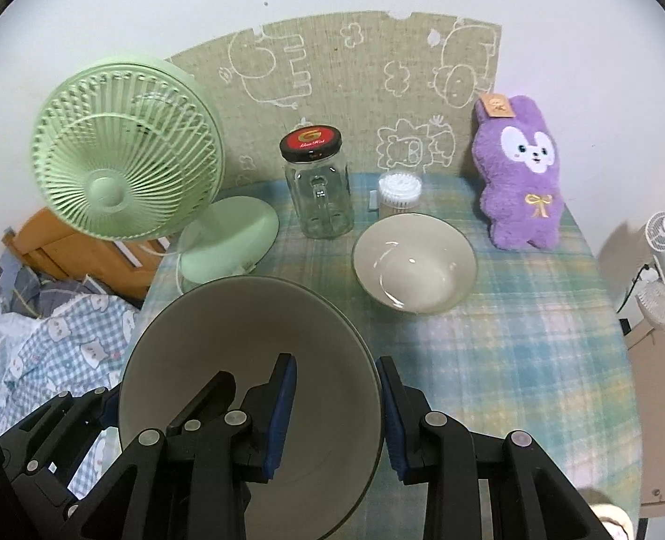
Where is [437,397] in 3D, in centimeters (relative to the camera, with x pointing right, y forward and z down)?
(10.5, 25.4, 12.5)

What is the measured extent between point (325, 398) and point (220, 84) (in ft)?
1.414

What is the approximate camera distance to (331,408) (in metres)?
0.119

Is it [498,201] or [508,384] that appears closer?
[508,384]

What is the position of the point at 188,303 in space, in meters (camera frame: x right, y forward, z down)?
(-0.071, 0.129, 0.016)

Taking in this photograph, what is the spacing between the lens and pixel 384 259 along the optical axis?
0.314 m

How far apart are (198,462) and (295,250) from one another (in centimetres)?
35.2

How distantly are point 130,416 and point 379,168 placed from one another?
18.17 inches

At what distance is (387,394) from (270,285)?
6.7 cm

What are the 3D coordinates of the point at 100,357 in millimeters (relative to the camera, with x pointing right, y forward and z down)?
(-634, 570, 223)

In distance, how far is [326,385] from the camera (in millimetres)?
123

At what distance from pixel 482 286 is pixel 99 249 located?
2.916 ft

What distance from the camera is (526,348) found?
0.264 meters

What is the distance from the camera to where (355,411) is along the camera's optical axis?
0.340ft

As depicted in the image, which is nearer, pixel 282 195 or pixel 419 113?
pixel 419 113

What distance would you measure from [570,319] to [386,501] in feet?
1.000

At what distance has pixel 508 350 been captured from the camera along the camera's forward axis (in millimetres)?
268

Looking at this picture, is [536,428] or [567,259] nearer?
[536,428]

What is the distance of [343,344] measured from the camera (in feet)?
0.367

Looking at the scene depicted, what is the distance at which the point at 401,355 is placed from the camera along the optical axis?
28.8cm

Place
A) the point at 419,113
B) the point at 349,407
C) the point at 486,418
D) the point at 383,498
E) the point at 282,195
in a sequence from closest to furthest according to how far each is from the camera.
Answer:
the point at 349,407 < the point at 383,498 < the point at 486,418 < the point at 419,113 < the point at 282,195

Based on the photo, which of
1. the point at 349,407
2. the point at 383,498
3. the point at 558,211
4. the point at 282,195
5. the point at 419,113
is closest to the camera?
the point at 349,407

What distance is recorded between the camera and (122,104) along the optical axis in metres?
0.152
